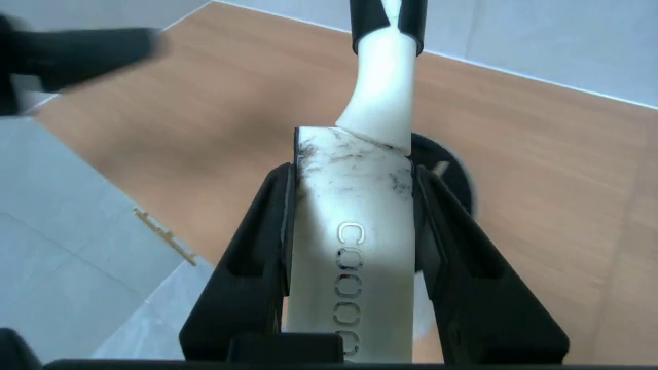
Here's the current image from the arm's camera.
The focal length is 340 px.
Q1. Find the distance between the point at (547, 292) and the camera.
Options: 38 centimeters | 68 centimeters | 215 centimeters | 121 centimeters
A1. 38 centimeters

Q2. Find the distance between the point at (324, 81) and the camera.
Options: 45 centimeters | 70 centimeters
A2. 70 centimeters

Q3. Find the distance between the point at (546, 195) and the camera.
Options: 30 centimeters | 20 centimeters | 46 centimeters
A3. 46 centimeters

